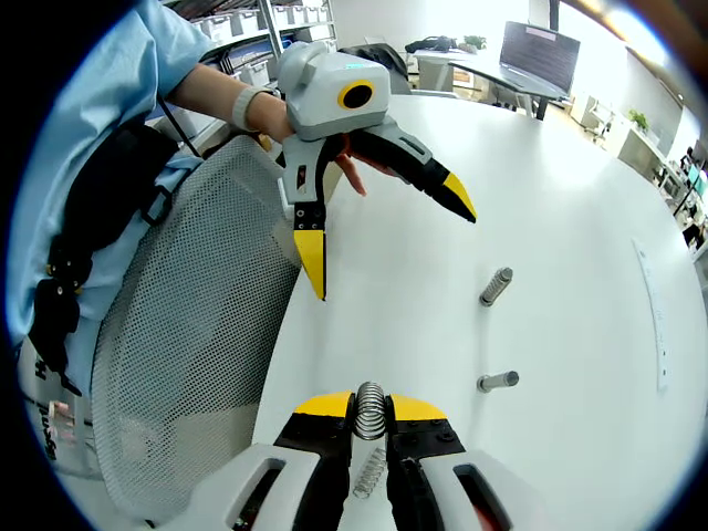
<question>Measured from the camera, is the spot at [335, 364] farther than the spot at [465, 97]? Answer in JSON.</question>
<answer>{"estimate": false}</answer>
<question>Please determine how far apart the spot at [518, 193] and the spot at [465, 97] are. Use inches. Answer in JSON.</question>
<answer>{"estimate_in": 134.0}</answer>
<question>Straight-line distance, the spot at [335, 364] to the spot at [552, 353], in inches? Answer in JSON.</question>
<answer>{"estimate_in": 9.0}</answer>
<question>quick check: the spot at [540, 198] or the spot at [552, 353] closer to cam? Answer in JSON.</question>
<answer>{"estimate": "spot at [552, 353]"}</answer>
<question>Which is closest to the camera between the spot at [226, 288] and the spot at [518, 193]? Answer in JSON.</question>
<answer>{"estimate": "spot at [226, 288]"}</answer>
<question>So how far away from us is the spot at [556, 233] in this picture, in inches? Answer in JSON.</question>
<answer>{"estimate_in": 9.6}</answer>
